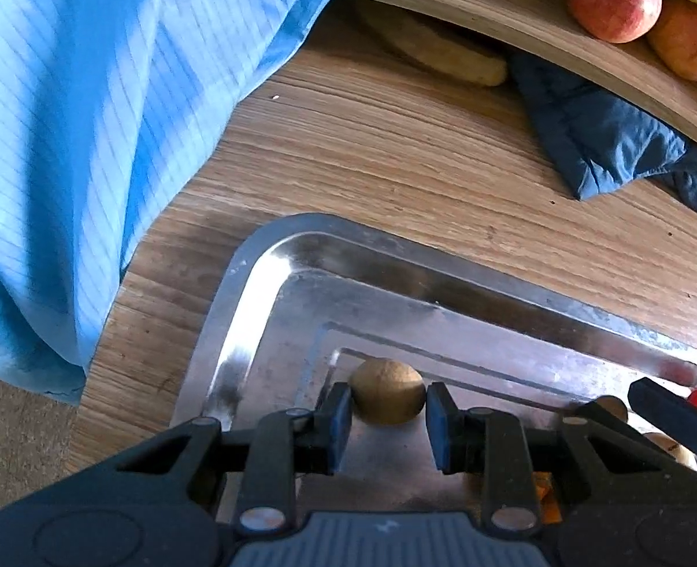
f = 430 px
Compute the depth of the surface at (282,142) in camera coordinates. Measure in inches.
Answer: The surface at (282,142) sits about 8.5 inches away.
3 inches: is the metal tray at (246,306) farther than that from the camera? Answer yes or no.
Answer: yes
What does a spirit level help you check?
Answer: It helps you check whether a surface is perfectly horizontal or vertical.
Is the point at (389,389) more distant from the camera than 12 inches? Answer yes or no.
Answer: no
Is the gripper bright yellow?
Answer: No, it's black.
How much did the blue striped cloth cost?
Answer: Can't tell from the photo.
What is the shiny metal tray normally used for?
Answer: Holding or carrying things.
